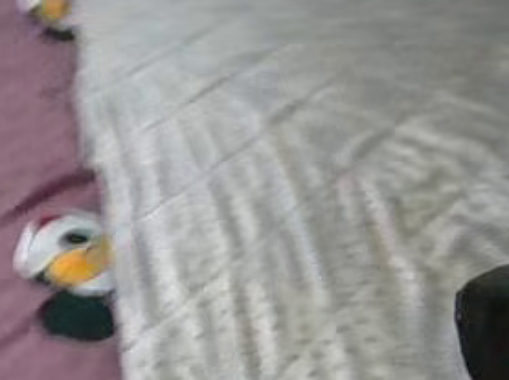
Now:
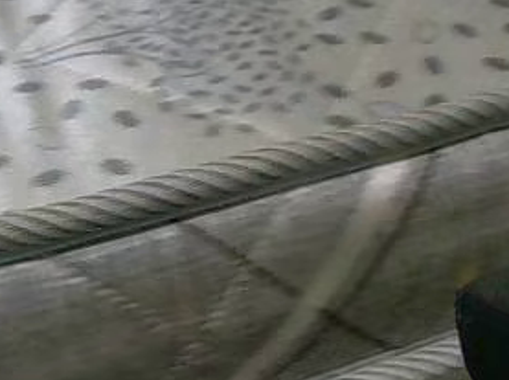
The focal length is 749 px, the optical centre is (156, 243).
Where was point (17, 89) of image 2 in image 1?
out of view
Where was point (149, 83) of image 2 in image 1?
out of view
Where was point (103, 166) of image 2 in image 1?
out of view
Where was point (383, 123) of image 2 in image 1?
out of view
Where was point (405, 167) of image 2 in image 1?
out of view
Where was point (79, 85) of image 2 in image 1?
out of view
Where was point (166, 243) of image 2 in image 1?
out of view
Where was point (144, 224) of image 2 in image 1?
out of view
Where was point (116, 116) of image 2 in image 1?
out of view
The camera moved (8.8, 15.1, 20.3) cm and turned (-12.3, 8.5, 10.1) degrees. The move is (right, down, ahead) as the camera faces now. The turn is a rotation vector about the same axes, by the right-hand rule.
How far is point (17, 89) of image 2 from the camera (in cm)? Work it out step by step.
Same point in image 1: out of view, so can't triangulate
Estimated depth ≈ 22.1 cm
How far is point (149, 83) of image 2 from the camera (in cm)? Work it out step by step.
Same point in image 1: out of view, so can't triangulate
Estimated depth ≈ 22.3 cm
